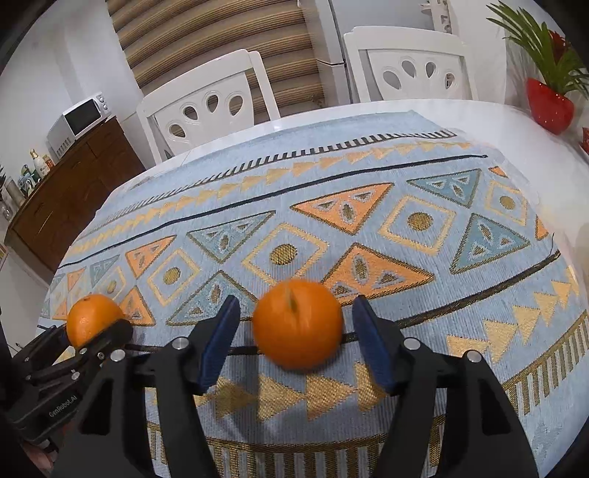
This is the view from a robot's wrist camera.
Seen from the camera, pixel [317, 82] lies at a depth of 1299 mm.
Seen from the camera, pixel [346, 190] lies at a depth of 180 mm.
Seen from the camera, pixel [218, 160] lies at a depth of 306 mm.
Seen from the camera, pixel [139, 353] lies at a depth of 133 mm.
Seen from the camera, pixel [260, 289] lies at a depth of 148 mm.
